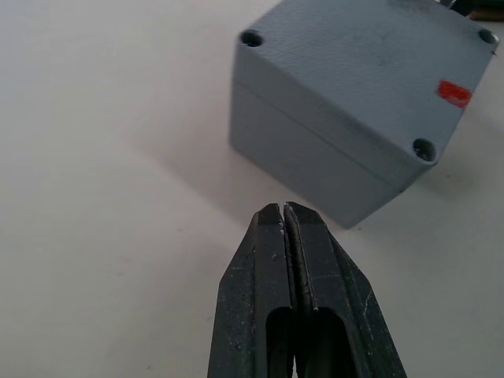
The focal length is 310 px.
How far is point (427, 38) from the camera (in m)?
0.11
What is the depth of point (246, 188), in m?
0.14
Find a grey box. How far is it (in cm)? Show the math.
Position in the image: (352, 90)
Edge pixels: (240, 35), (446, 143)
Size in pixels = √((446 − 240)² + (143 − 35)²) = 233 px
True size ≈ 7.3 cm
Distance = focal length × true size / size in pixels = 310 × 7.3 / 233 = 9.7 cm
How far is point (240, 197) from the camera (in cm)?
13.7
